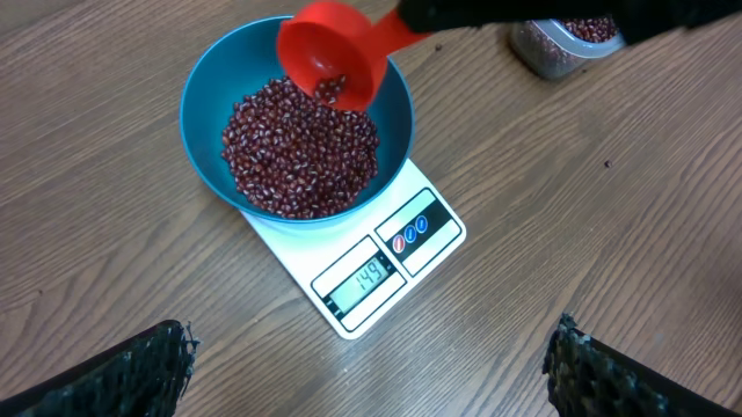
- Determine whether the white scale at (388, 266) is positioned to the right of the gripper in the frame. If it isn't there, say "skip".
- Yes.
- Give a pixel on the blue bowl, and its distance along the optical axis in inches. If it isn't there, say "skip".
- (204, 94), 11.1in
